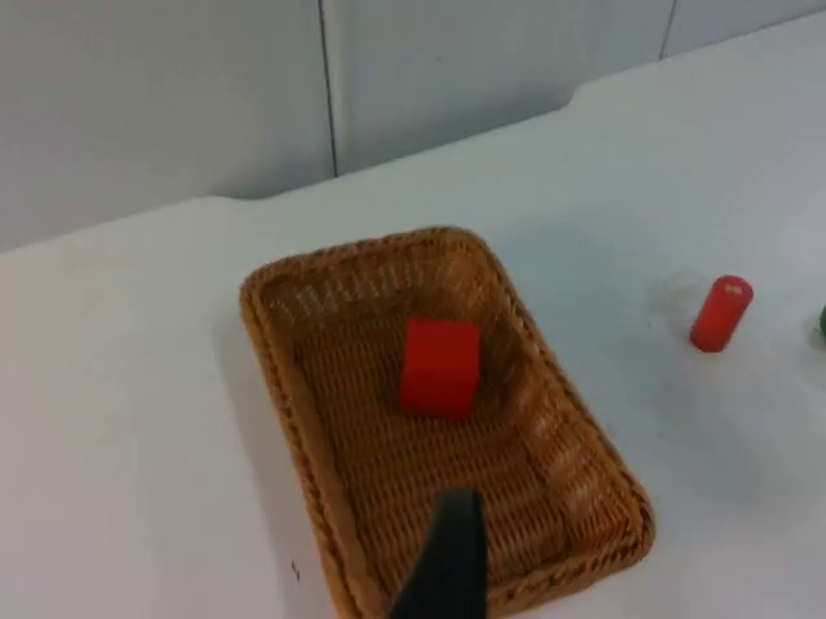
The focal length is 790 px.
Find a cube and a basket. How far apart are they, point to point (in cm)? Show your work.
Cube: at (439, 366), depth ≈ 51.3 cm
Basket: at (310, 426), depth ≈ 51.6 cm
Difference across the image ≈ 9.3 cm
Depth difference = 51.6 - 51.3 = 0.3 cm
Straight-line distance = √(difference across the image² + depth difference²) = √(9.3² + 0.3²) = 9.3 cm
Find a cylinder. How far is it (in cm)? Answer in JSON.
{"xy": [719, 315], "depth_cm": 58.5}
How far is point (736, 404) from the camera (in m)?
0.583
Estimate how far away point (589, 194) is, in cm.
73.9
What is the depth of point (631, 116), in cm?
82.3
